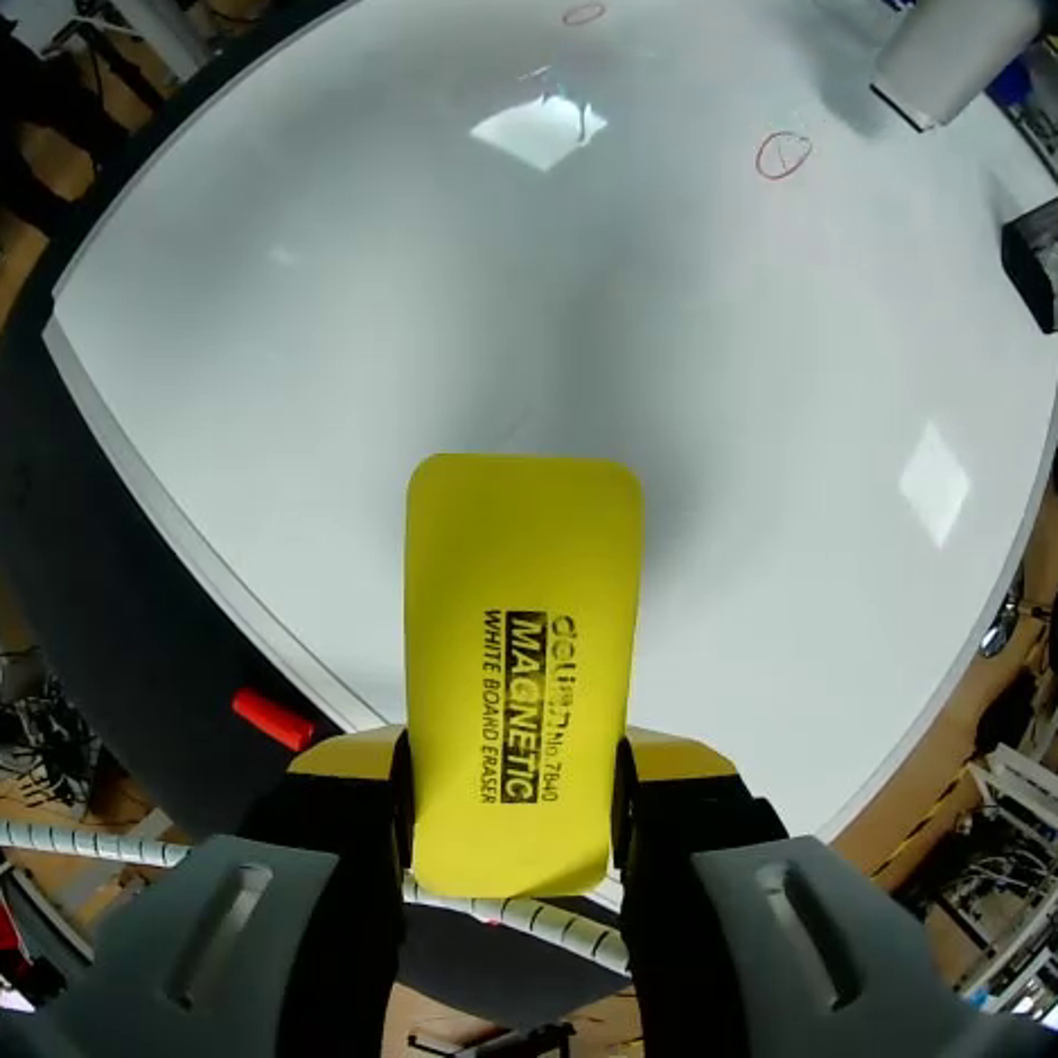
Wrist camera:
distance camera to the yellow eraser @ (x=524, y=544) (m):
0.087
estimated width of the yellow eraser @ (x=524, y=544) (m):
0.042
